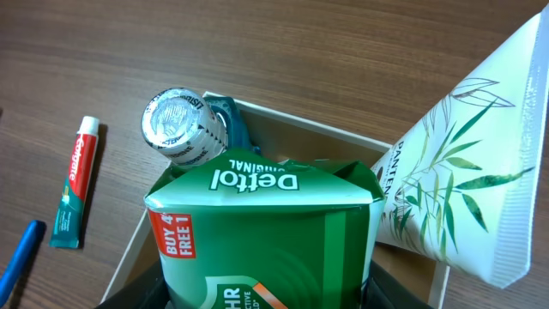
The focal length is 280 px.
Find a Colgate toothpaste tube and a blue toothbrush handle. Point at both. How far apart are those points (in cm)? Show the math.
Colgate toothpaste tube: pixel (65, 234), depth ≈ 28.7 cm
Blue toothbrush handle: pixel (33, 235), depth ≈ 29.2 cm
Gap across the image ≈ 3.8 cm
Depth gap = 29.2 − 28.7 = 0.5 cm
Distance = √(gap across the image² + depth gap²) = √(3.8² + 0.5²) = 3.8 cm
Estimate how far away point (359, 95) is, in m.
0.304
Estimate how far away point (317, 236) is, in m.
0.062
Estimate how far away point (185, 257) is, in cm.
6.3
